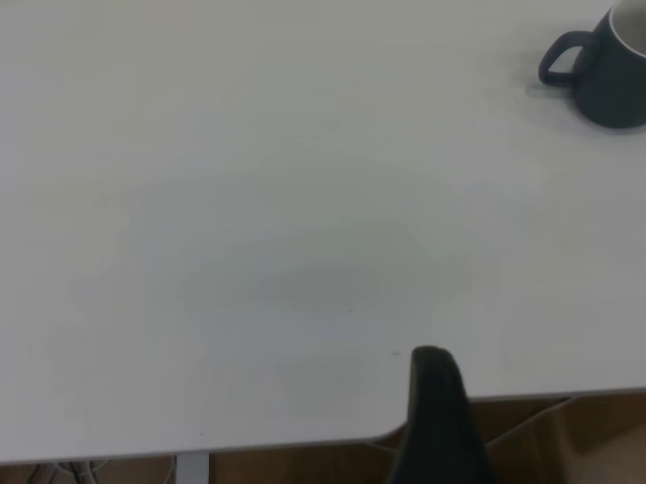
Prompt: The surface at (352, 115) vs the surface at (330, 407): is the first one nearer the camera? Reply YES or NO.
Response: NO.

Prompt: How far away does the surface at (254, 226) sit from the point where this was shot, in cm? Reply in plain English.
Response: 52.2 centimeters from the camera.

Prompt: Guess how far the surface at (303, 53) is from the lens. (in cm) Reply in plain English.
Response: 60.3 centimeters or so.

